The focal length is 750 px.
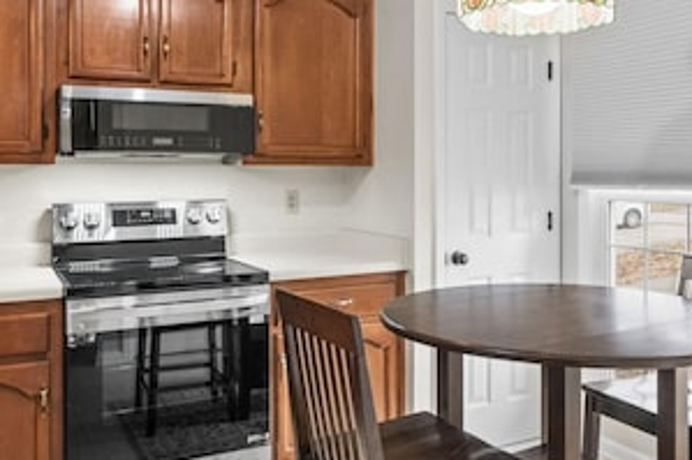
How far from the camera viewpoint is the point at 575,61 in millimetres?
3443

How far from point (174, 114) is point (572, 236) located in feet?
6.27

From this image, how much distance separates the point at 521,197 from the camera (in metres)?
3.52

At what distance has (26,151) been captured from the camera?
2914 millimetres

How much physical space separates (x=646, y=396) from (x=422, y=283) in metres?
1.15

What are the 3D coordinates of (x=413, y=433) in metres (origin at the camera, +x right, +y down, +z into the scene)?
(0.18, 0.53, 2.01)

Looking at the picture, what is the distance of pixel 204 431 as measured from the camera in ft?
9.57

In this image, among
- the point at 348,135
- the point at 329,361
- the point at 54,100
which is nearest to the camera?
the point at 329,361

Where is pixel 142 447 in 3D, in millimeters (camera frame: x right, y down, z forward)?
(-734, 780, 2811)

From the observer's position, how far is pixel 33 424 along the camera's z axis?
2.66 metres

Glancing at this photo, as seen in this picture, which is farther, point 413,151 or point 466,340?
point 413,151

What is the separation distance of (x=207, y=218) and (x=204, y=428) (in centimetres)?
96

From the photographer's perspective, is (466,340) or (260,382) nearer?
(466,340)

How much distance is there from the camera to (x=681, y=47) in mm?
2918

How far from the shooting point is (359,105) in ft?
11.5

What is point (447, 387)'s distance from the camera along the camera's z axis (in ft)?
7.20

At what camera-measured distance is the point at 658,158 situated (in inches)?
120

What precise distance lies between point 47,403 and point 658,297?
2.06 metres

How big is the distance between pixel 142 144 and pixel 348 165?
3.22 ft

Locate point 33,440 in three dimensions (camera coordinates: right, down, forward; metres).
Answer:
(-1.07, 0.71, 2.67)

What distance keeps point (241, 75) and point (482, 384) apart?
1.77m

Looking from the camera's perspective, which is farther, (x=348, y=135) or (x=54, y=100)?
(x=348, y=135)

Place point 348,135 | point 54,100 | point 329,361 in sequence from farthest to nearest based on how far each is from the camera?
point 348,135 > point 54,100 > point 329,361
